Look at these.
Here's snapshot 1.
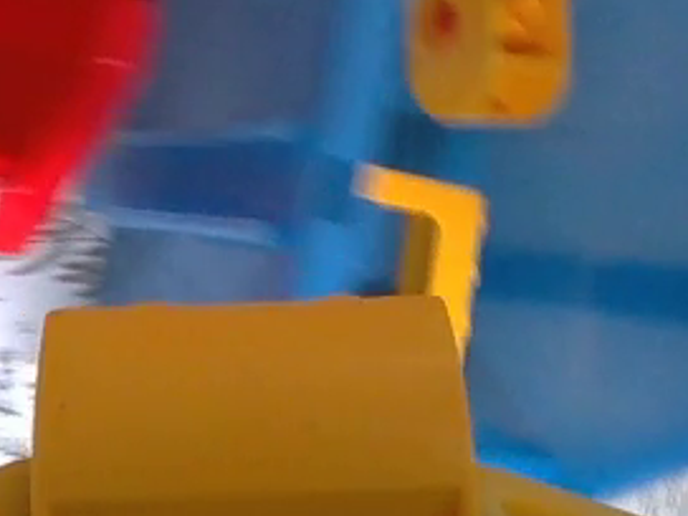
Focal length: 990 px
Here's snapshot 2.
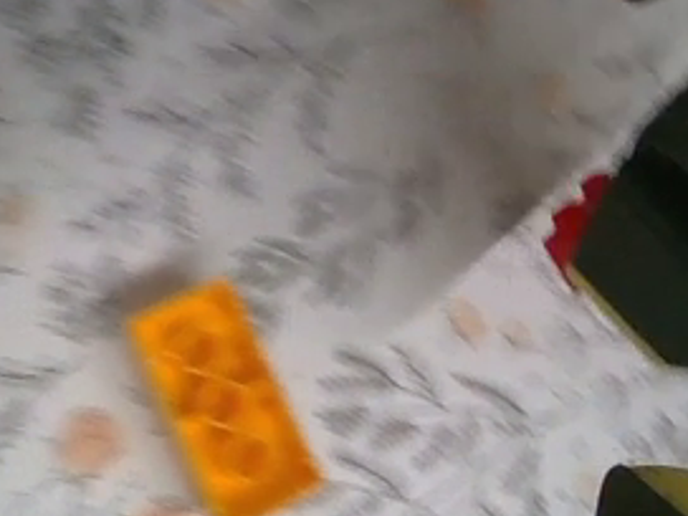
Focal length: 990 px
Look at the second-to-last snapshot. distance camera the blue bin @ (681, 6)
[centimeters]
28.8
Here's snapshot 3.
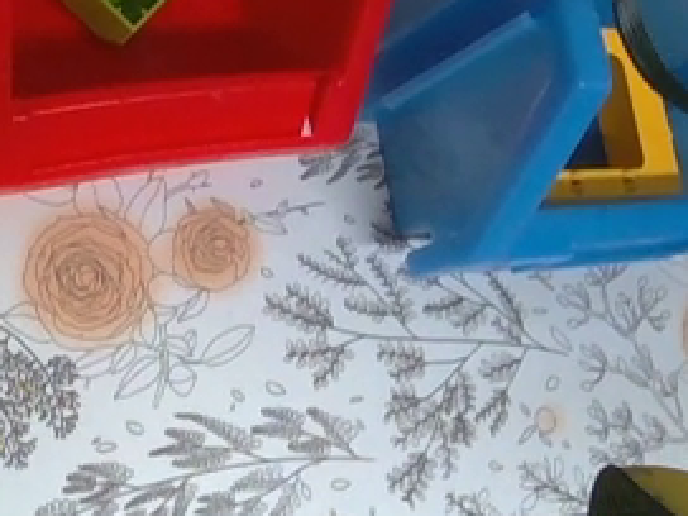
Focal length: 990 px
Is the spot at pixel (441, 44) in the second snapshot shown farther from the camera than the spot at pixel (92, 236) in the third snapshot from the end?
yes
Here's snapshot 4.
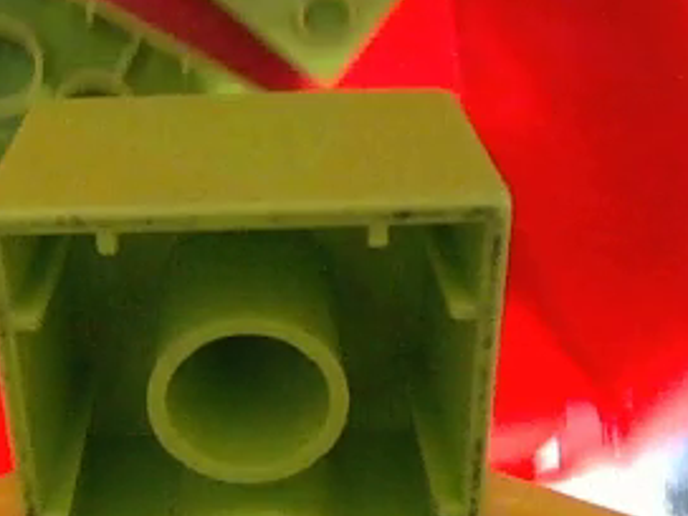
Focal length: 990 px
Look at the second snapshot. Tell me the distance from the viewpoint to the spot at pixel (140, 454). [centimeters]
28.3
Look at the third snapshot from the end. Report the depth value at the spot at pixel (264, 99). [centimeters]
31.6
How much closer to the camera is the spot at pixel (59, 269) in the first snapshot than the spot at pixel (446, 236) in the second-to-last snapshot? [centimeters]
4.5
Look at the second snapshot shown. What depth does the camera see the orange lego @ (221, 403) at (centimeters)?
27.5
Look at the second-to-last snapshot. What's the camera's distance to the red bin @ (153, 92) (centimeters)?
26.5
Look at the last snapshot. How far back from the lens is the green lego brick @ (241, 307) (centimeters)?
6.6
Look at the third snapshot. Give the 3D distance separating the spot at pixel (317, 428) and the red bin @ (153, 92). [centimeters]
12.3
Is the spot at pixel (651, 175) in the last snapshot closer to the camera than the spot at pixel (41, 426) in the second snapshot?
yes
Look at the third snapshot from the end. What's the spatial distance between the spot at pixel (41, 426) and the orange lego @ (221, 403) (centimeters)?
5.1
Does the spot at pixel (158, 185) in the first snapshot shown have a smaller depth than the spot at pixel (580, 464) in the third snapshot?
yes
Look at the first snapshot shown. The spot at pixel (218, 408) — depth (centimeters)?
7.2
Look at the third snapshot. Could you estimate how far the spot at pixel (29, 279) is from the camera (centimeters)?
28.4
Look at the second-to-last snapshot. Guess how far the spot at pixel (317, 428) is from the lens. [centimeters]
32.3
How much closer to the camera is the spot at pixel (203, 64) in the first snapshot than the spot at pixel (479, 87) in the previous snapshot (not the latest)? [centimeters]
7.3
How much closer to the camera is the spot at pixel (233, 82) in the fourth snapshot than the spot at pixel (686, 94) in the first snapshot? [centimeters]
13.4
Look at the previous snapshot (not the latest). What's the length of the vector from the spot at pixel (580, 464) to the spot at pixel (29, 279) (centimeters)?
20.8
